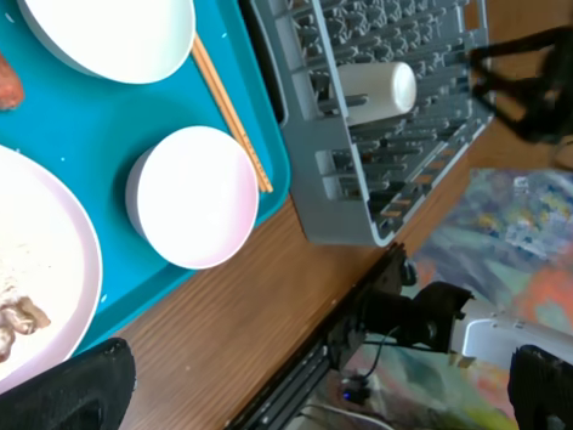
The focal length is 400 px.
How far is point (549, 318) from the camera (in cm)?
101.7
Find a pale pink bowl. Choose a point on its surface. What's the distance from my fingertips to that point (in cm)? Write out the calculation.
Where the fingertips would meet: pixel (319, 359), depth ~ 9.5 cm
Pale pink bowl: pixel (193, 192), depth ~ 35.9 cm
Ahead = object depth - fingertip depth = 35.9 - 9.5 = 26.4 cm
Right of the fingertips ~ -11.7 cm
Down from the fingertips ~ -5.9 cm
Straight-line distance = sqrt(ahead**2 + right**2 + down**2) = sqrt(26.4**2 + (-11.7)**2 + (-5.9)**2) = 29.5 cm
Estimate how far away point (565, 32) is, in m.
0.306
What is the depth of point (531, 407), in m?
0.086
